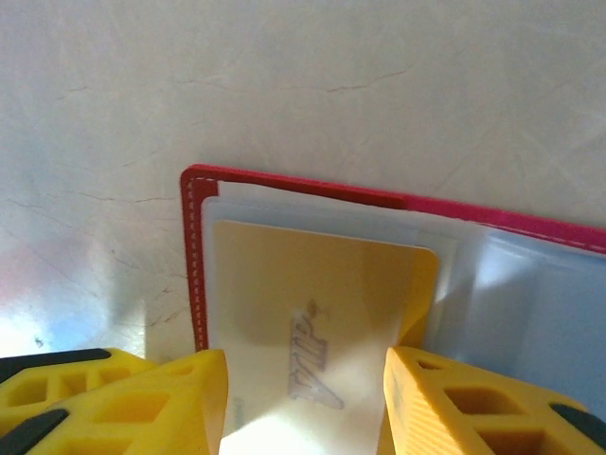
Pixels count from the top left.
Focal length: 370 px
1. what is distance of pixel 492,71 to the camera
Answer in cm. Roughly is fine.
7 centimeters
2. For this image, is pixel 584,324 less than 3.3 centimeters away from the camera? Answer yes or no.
no
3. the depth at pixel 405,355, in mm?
83 millimeters
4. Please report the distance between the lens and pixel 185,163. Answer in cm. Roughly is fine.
11 centimeters
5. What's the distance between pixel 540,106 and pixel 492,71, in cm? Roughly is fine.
1 centimeter
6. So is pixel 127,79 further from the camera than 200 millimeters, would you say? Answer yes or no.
no
